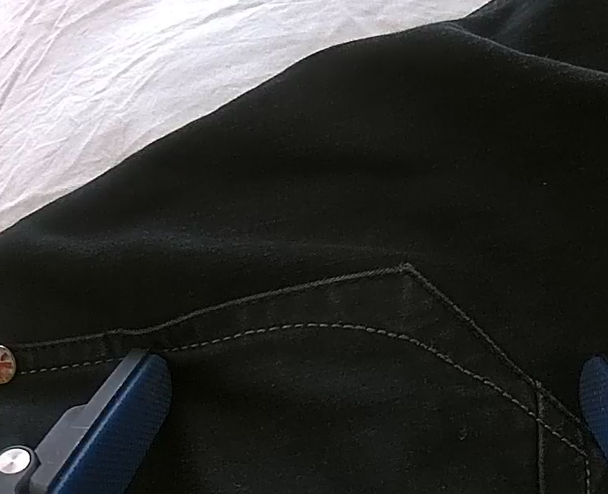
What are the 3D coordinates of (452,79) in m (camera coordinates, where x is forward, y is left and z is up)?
(0.139, -0.044, 0.050)

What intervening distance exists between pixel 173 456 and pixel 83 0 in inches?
9.78

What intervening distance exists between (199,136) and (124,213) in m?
0.03

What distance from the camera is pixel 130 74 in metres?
0.20

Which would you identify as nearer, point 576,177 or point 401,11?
point 576,177

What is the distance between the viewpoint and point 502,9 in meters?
0.17

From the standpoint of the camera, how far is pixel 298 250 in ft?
0.44

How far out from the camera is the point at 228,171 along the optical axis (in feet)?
0.48

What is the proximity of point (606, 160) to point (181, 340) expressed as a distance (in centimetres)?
13.4

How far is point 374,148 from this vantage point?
0.14 meters

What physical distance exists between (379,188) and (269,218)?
0.03 meters

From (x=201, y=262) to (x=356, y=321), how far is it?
45 mm

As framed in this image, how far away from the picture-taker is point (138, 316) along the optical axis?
5.42 inches

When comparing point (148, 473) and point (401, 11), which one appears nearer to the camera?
point (148, 473)

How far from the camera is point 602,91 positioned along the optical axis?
0.404 ft

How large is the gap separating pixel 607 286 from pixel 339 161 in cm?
8.5

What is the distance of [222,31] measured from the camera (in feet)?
0.66

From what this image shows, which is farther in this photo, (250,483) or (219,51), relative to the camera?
(219,51)

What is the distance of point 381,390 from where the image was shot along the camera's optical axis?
0.407 feet

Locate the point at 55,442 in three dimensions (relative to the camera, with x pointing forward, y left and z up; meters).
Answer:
(0.081, 0.048, -0.037)

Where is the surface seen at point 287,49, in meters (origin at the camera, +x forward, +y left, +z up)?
(0.188, 0.008, 0.079)
